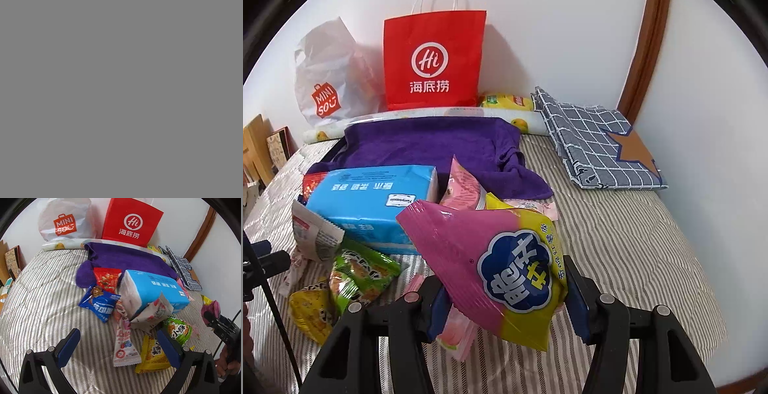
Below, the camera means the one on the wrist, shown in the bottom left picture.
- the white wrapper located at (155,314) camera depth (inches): 4.7
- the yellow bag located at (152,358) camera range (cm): 11.1
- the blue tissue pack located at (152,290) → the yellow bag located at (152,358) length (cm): 10.9
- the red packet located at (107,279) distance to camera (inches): 6.5
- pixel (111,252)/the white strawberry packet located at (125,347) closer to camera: white strawberry packet located at (125,347)
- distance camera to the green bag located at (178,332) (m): 0.133
